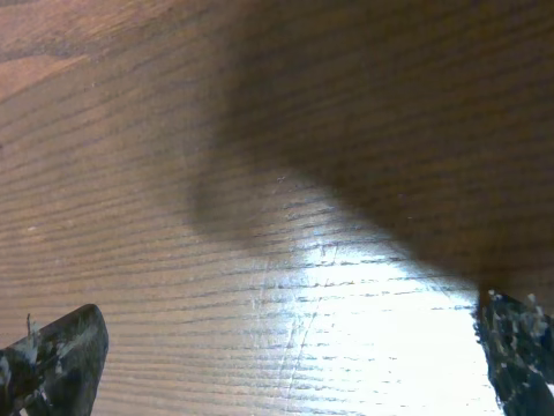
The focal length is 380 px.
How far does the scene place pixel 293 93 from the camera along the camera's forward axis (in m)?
0.104

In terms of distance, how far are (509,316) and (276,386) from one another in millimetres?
81

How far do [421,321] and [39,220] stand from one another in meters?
0.153

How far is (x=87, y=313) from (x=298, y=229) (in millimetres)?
60

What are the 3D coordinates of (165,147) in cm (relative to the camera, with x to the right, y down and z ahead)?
(-3.7, -2.0, 12.5)

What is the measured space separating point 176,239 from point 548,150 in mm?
112

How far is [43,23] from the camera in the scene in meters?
0.132

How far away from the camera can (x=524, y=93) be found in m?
0.084

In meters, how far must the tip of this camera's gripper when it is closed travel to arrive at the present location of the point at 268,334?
0.033

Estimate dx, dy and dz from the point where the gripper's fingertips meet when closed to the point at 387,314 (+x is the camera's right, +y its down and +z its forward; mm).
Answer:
(31, -3, 14)

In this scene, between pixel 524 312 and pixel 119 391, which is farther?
pixel 119 391

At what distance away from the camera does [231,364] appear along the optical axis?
5.38 inches

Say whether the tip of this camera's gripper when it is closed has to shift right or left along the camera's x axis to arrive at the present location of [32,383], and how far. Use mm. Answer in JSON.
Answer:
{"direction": "left", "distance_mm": 47}

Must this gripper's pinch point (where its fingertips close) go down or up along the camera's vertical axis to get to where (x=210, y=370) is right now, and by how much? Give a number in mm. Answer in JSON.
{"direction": "down", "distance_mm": 27}

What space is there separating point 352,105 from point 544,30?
1.74 inches

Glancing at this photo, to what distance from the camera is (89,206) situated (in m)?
0.145

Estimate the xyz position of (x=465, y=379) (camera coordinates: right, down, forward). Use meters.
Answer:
(0.054, 0.049, 0.105)

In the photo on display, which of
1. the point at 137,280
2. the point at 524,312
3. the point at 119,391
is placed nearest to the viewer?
the point at 524,312

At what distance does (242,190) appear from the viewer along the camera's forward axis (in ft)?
0.386

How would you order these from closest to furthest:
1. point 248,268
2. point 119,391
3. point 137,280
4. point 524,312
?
1. point 524,312
2. point 248,268
3. point 137,280
4. point 119,391

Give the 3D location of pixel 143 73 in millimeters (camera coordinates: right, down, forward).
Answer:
(-43, -44, 121)

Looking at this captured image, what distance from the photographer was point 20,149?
5.98 inches

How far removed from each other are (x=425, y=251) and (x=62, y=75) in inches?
5.33

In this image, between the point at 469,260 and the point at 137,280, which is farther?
the point at 137,280

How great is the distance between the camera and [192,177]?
12.4cm

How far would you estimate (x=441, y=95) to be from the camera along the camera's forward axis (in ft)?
0.297

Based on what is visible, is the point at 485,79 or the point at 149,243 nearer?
the point at 485,79
